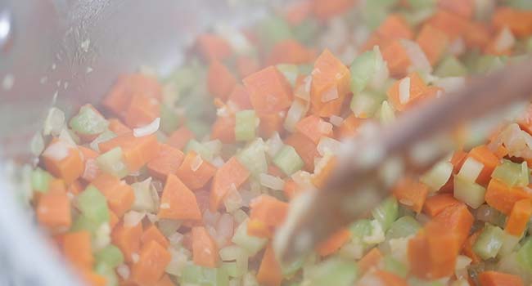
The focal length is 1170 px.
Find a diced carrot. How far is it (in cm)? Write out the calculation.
Pixel: (328, 85)
Opposite edges: (326, 116), (331, 52)
Size in pixels = √((331 − 326)² + (116 − 52)²) = 64 px
Actual size ≈ 1.5 cm
Distance = focal length × actual size ÷ size in pixels = 1170 × 1.5 ÷ 64 = 27.4 cm
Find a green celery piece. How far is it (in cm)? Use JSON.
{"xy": [93, 205], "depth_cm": 25.2}
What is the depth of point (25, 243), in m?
0.222
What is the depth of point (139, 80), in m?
0.293
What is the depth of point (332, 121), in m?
0.277
